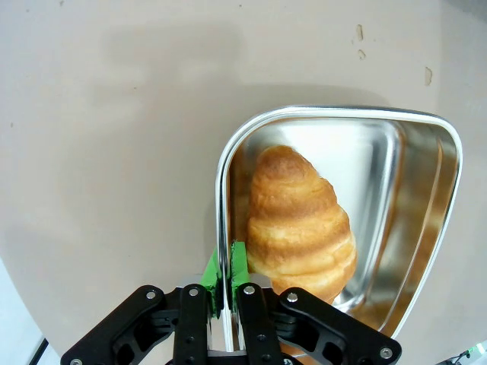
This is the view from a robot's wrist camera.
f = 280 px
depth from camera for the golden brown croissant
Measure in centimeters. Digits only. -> 14.0
